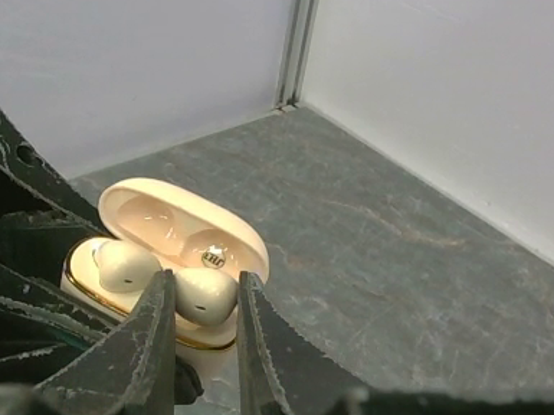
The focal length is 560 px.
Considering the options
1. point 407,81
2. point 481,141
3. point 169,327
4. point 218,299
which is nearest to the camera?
point 169,327

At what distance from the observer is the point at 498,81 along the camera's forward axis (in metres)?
0.708

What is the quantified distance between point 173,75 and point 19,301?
2.274 ft

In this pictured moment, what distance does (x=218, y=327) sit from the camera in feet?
0.486

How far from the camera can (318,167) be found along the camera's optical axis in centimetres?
78.3

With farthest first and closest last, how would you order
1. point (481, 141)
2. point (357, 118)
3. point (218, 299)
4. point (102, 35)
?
1. point (357, 118)
2. point (481, 141)
3. point (102, 35)
4. point (218, 299)

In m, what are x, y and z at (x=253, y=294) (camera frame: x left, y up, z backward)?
(0.005, -0.020, -0.127)

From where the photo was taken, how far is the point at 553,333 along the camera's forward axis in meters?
0.606

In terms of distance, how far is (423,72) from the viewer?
2.553ft

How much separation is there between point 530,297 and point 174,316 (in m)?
0.599

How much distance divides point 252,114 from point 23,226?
2.549 ft

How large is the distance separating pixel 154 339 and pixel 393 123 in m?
0.783

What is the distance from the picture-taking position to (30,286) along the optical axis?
0.468ft

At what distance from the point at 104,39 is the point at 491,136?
502 mm

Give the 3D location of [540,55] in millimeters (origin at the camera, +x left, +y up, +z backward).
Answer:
(-293, 170, -662)

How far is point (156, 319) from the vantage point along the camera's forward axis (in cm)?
10.8

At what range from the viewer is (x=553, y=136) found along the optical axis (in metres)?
0.682

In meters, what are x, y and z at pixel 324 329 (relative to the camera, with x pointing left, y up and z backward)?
(-0.045, -0.119, -0.560)

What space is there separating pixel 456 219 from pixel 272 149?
10.27 inches

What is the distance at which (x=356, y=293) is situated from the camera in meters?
0.606

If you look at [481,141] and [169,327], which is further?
[481,141]

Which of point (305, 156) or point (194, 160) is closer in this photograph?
point (194, 160)

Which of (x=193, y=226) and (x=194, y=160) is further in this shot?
(x=194, y=160)
